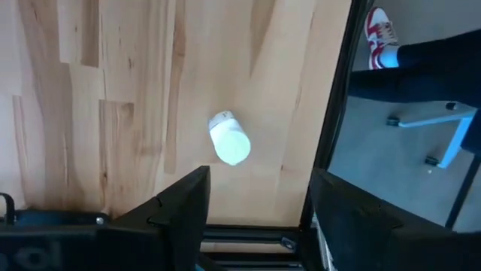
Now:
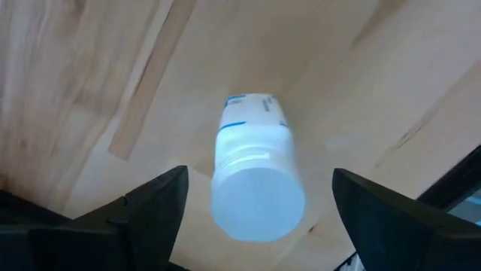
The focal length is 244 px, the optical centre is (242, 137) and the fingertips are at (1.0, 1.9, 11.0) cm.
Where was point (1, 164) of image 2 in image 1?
[112, 204]
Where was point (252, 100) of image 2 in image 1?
[218, 116]
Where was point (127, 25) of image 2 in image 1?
[153, 110]
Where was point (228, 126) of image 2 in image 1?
[213, 128]
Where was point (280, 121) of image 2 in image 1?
[231, 117]
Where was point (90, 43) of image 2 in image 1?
[140, 125]
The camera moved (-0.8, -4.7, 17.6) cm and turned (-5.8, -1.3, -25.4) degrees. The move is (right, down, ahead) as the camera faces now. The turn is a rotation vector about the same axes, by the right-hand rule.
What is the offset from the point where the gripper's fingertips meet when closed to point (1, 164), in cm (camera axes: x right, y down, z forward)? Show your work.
Same point in image 1: (112, 204)
Lens distortion: small
Corrected for the turn = (112, 204) rotated by (5.8, 1.3, 25.4) degrees = (110, 119)
Shift in x = 110 − 1 = 109 px
Pixels from centre = 110 − 242 = -132 px
Depth = (focal length × move right − pixels from centre × move ahead) ÷ shift = (244 × (-0.8) − (-132) × 17.6) ÷ 109 = (-195.2 − (-2323.2)) ÷ 109 = 2128 ÷ 109 = 19.5 cm
Right of the camera = (x − centre x) × depth ÷ focal length = (1 − 242) × 19.5 ÷ 244 = -19.3 cm
Down from the camera = (y − centre y) × depth ÷ focal length = (164 − 137) × 19.5 ÷ 244 = 2.2 cm
From the fingertips = (right, down, depth) − fingertips = (-19.3, 2.2, 19.5) − (1.0, 1.9, 11.0) = (-20.3, 0.3, 8.5) cm
Is that point where the fingertips would close? no
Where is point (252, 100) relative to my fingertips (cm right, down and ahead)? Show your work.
Same point in image 1: (218, 116)
Lens distortion: small, but the point shifts too little to triangulate reliably
Depth ≈ 14.4 cm
Right of the camera = (x − centre x) × depth ÷ focal length = (252 − 242) × 14.4 ÷ 244 = 0.6 cm
Down from the camera = (y − centre y) × depth ÷ focal length = (100 − 137) × 14.4 ÷ 244 = -2.2 cm
From the fingertips = (right, down, depth) − fingertips = (0.6, -2.2, 14.4) − (1.0, 1.9, 11.0) = (-0.4, -4.1, 3.4) cm
Is that point where the fingertips would close? no
